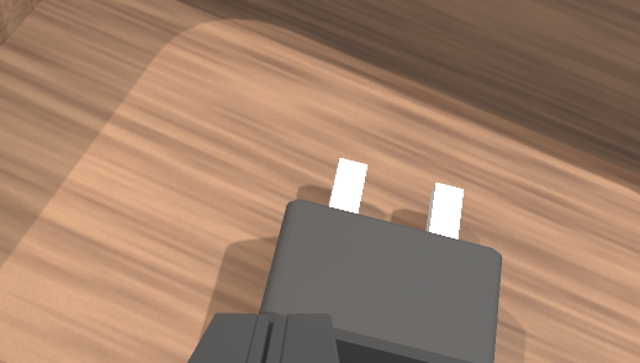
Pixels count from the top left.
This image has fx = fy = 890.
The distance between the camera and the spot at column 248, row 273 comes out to 0.187 m.
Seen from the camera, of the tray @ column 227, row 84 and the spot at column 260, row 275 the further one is the tray @ column 227, row 84.
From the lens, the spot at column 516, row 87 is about 0.232 m away.
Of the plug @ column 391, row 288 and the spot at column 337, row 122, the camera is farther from the spot at column 337, row 122.
